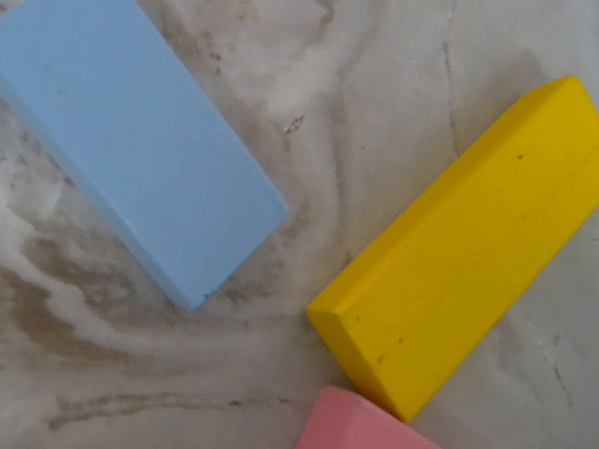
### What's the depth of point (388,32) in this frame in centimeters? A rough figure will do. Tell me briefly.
14 centimeters or so.

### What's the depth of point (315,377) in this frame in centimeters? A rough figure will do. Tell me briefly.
12 centimeters or so.

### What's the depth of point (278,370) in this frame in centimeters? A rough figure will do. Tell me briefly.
12 centimeters or so.

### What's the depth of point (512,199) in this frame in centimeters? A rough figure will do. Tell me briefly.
13 centimeters or so.

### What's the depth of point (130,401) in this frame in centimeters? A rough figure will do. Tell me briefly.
10 centimeters or so.

